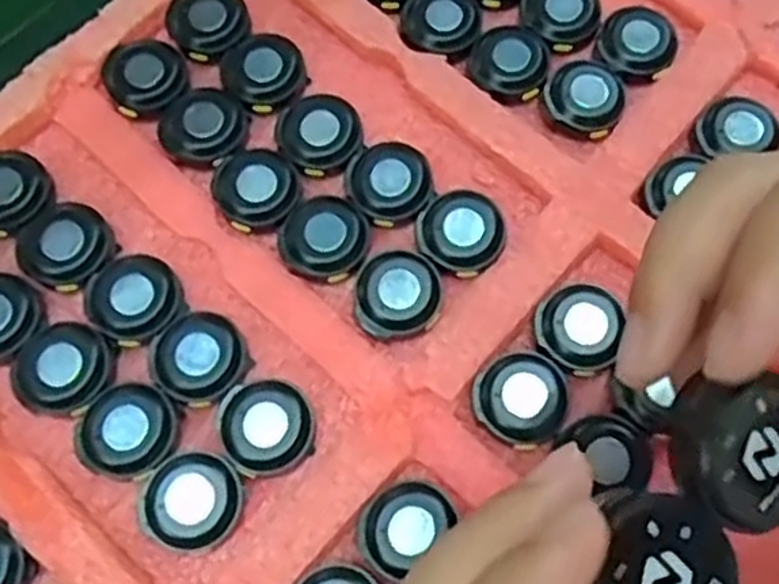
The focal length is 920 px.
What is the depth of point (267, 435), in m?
0.287
